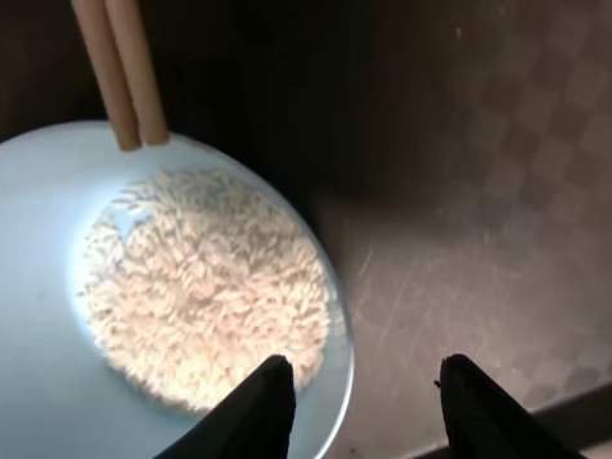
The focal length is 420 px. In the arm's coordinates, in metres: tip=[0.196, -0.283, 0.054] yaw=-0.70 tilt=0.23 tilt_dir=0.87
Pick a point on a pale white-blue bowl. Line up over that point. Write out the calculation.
Pale white-blue bowl: pixel (15, 320)
Going straight down, the gripper lands at: (359, 330)
Offset right in the image ≈ -0.113 m
Offset up in the image ≈ -0.006 m (measured parallel to the ground, though from here the point appears above the landing spot)
Image right, in the arm's axes = (cos(yaw), sin(yaw)) = (cos(-0.70), sin(-0.70)) = (0.765, -0.644)
Image up, in the arm's axes = (-sin(yaw), cos(yaw)) = (0.644, 0.765)
Move = offset right × image right + offset up × image up = -0.113 × (0.765, -0.644) + (-0.006) × (0.644, 0.765) = (-0.090, 0.068) m
Target = tip + move = (0.196, -0.283) + (-0.090, 0.068) = (0.106, -0.215) m
Distance to move = √((-0.090)² + 0.068²) = 0.113 m
Lined up before moving (within 0.02 m)? 0.113 ≥ 0.02, so no
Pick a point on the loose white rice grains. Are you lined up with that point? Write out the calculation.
Loose white rice grains: pixel (208, 300)
Going straight down, the gripper lands at: (359, 330)
Offset right in the image ≈ -0.051 m
Offset up in the image ≈ 0.000 m
Image right, in the arm's axes = (cos(yaw), sin(yaw)) = (cos(-0.70), sin(-0.70)) = (0.765, -0.644)
Image up, in the arm's axes = (-sin(yaw), cos(yaw)) = (0.644, 0.765)
Move = offset right × image right + offset up × image up = -0.051 × (0.765, -0.644) + 0.000 × (0.644, 0.765) = (-0.039, 0.033) m
Target = tip + move = (0.196, -0.283) + (-0.039, 0.033) = (0.157, -0.250) m
Distance to move = √((-0.039)² + 0.033²) = 0.051 m
Lined up (within 0.02 m)? 0.051 ≥ 0.02, so no
